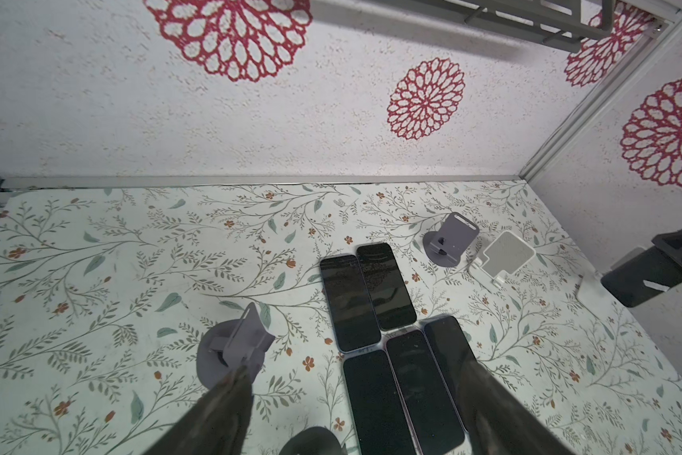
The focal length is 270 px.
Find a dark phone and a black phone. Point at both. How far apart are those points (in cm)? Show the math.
Dark phone: pixel (354, 321), depth ~ 41.6 cm
Black phone: pixel (394, 310), depth ~ 44.6 cm
Offset in the image plane ~ 6.6 cm
Depth offset = 44.6 - 41.6 = 3.0 cm
Total distance = sqrt(offset in the image plane**2 + depth offset**2) = sqrt(6.6**2 + 3.0**2) = 7.2 cm
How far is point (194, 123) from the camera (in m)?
0.457
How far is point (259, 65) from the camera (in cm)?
42.0
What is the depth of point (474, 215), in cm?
64.7
